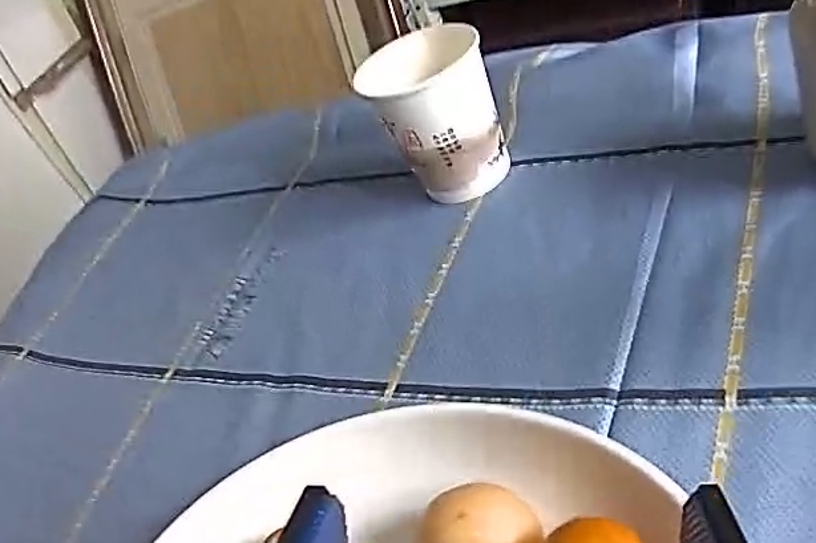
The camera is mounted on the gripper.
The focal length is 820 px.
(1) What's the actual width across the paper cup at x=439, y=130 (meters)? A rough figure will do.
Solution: ~0.06 m
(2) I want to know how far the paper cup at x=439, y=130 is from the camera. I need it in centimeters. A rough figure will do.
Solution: ~43 cm
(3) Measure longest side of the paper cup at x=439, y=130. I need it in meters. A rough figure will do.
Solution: ~0.10 m
